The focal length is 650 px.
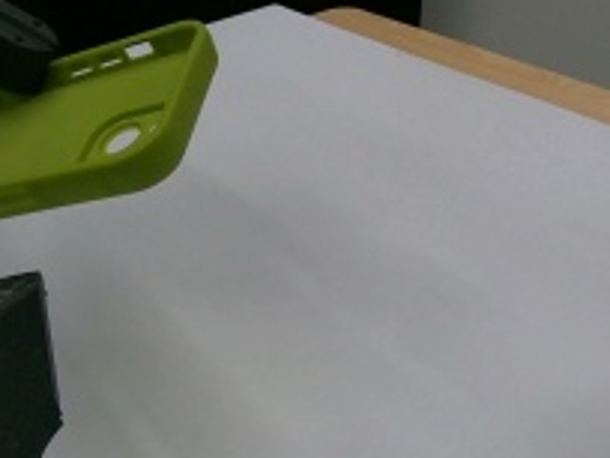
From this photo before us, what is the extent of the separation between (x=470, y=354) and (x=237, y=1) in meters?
1.26

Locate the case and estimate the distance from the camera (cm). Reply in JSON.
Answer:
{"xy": [28, 139], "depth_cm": 23.1}

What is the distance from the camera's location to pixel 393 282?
32.6 cm

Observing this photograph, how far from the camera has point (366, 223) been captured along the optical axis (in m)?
0.37

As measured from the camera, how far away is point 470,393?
266 millimetres

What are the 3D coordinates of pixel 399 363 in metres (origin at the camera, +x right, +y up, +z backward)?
(0.041, -0.059, -0.282)

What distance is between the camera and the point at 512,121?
462 mm

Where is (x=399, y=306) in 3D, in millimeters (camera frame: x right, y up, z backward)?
(46, -38, -312)

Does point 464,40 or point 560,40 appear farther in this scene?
point 464,40

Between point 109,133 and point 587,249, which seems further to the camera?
point 587,249

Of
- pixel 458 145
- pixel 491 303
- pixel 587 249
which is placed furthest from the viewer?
pixel 458 145

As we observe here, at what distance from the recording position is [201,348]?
0.970 feet

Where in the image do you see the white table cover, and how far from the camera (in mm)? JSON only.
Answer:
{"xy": [396, 282], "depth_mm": 326}

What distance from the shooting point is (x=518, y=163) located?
41.5 cm

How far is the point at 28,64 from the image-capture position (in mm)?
244

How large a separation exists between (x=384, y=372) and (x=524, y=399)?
58 mm

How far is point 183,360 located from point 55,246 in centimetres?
12.6

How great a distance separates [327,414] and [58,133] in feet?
0.48

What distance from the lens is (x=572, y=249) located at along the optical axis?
0.34 metres
